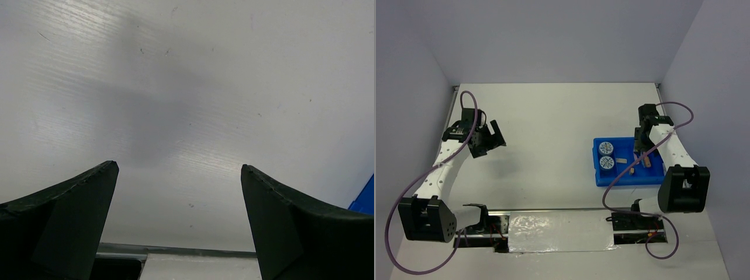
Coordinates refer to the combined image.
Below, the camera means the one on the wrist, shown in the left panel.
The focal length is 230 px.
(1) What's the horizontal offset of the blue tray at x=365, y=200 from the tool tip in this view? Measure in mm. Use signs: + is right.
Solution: 330
